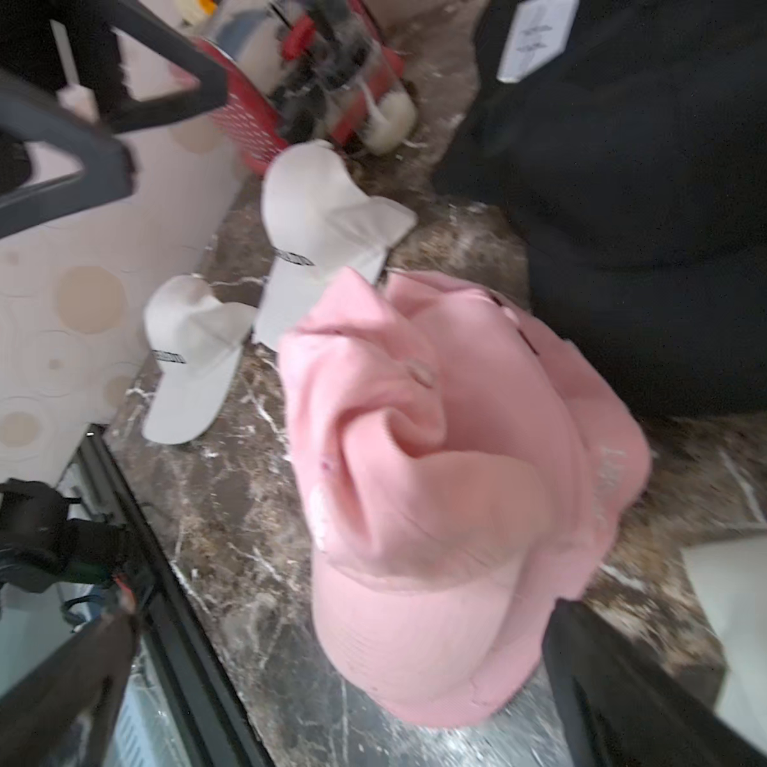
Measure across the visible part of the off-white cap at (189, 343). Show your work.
Physical span ≈ 20.9 cm
Opposite edges: (156, 442), (209, 286)
Apparent span = √((209 - 156)² + (442 - 286)²) = 165 px
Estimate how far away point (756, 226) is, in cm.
20.6
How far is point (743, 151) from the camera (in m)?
0.191
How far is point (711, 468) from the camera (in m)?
0.211
